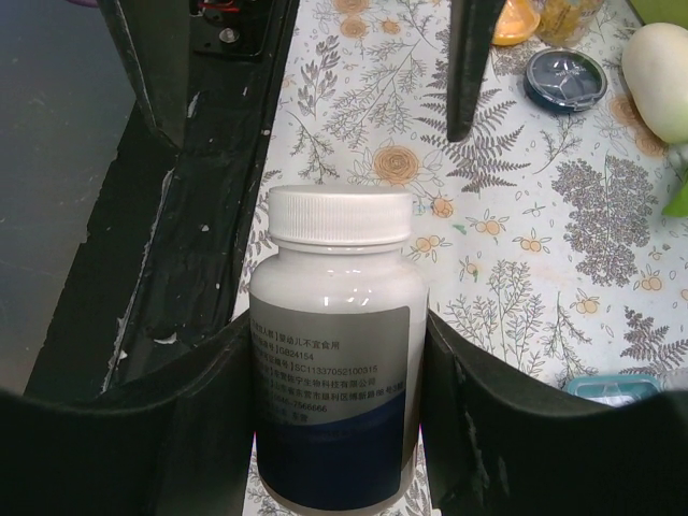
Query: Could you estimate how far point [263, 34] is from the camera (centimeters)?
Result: 42.5 cm
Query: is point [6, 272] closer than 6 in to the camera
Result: no
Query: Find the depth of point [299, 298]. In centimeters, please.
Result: 10.0 cm
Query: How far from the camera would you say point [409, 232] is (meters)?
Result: 0.108 m
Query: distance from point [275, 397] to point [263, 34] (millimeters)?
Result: 418 mm
